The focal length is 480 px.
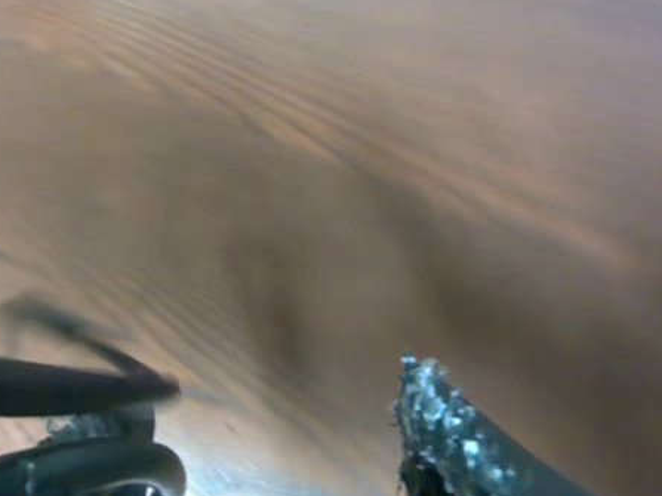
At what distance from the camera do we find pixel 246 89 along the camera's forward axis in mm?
404

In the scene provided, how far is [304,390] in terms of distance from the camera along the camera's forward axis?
0.943 feet

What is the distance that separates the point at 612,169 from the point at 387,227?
146 millimetres

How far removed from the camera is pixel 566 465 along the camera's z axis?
25.8 cm

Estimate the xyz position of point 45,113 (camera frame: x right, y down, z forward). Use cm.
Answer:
(-27.2, -12.9, 42.6)

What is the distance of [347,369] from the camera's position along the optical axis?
290mm

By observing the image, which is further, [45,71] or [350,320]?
[45,71]

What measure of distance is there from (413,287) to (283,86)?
0.20 metres

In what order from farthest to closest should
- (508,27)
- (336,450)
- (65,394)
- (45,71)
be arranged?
(45,71) > (508,27) > (65,394) > (336,450)

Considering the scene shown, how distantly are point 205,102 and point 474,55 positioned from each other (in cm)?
22.0

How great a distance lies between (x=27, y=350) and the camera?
0.32 meters

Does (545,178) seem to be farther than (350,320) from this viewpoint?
Yes

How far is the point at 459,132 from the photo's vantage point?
0.36 meters

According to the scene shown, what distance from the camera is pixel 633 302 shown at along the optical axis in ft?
0.95

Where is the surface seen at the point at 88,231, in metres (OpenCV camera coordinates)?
(-0.191, -0.013, 0.358)

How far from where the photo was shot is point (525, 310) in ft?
0.97

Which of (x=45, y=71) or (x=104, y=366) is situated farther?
(x=45, y=71)

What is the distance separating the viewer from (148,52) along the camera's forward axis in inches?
17.42

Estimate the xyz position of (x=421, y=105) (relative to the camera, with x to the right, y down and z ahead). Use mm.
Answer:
(67, -107, 372)

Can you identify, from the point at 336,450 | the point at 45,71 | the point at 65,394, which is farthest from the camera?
the point at 45,71

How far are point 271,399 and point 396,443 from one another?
2.94 inches

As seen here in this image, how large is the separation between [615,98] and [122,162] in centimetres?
37.0

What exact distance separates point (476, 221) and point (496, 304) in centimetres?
5.7
